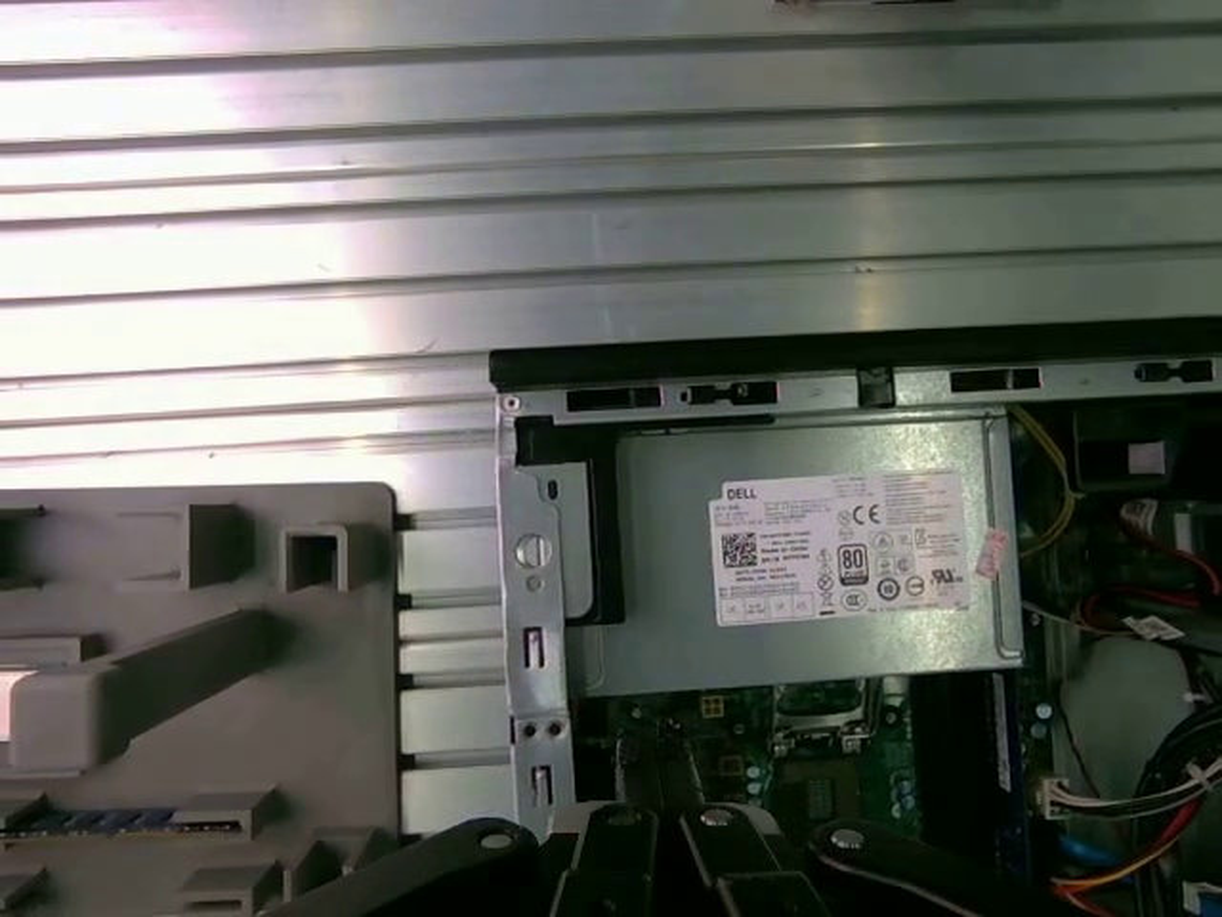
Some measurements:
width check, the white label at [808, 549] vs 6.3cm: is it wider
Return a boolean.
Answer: false
